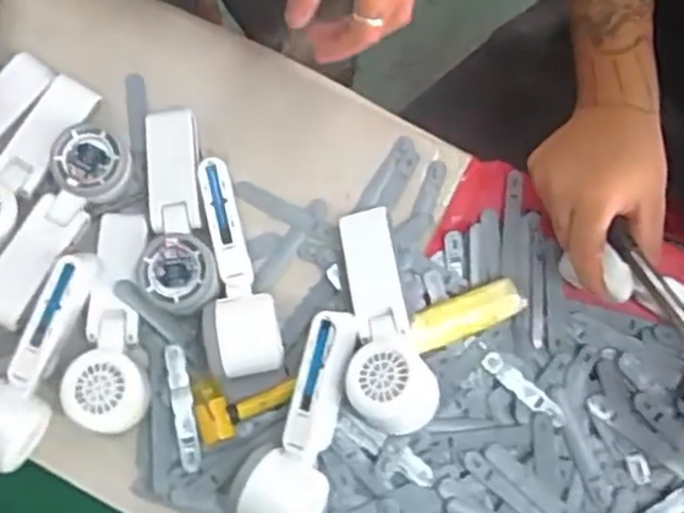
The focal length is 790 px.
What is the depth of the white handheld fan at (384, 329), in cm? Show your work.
Endpoints: (340, 217), (405, 435)
Actual span: about 17.4 cm
Span in the image = sqrt((405 - 340)^2 + (435 - 217)^2) = 227 px
Depth = focal length * actual span / span in the image = 790 * 17.4 / 227 = 60.6 cm
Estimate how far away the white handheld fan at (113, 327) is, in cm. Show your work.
Endpoints: (104, 214), (104, 435)
Actual span: about 16.8 cm
Span in the image = 435 - 214 = 221 px
Depth = focal length * actual span / span in the image = 790 * 16.8 / 221 = 60.1 cm
